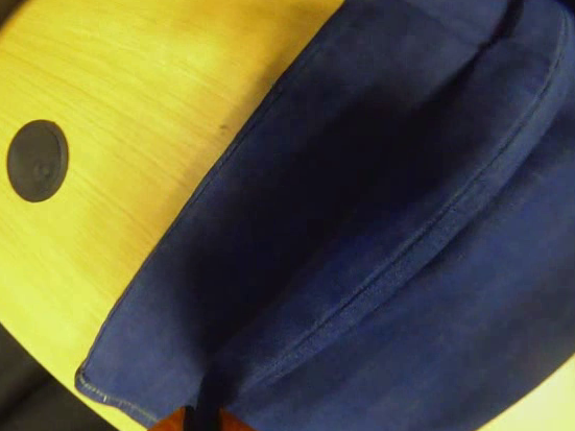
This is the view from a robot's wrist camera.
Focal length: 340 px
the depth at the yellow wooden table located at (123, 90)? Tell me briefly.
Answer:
Roughly 14.0 centimeters.
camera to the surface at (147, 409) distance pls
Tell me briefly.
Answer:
The camera is 15.2 centimeters from the surface at (147, 409).
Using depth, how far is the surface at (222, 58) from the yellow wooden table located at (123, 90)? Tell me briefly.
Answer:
Around 5.1 centimeters, point to point.
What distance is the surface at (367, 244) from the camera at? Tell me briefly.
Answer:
12.9 centimeters or so.
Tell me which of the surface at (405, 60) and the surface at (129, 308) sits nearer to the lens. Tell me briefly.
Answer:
It looks like the surface at (405, 60) is nearer.
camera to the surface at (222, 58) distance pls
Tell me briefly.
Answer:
The camera is 13.7 centimeters from the surface at (222, 58).
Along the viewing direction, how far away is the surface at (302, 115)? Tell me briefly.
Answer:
It's roughly 13.3 centimeters from the lens.
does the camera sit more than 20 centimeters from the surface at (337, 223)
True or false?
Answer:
false
